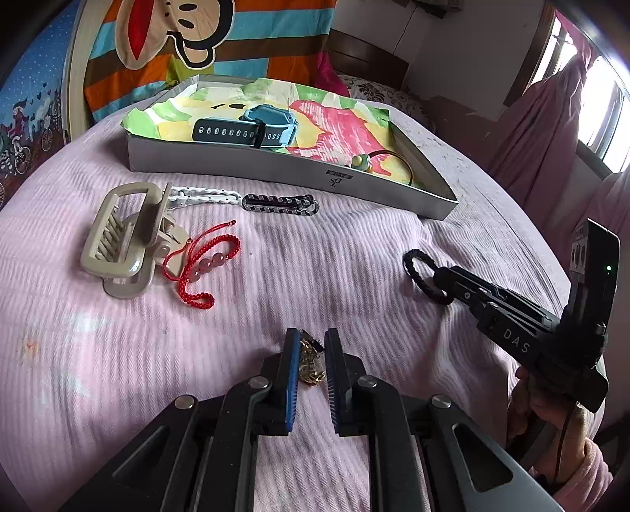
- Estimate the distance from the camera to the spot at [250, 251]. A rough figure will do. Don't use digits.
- six inches
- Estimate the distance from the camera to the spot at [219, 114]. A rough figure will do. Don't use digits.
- nine inches
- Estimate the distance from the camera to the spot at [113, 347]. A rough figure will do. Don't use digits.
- three inches
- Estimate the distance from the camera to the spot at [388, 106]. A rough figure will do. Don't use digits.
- eighteen inches
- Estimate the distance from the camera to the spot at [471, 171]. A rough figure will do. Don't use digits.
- fifteen inches
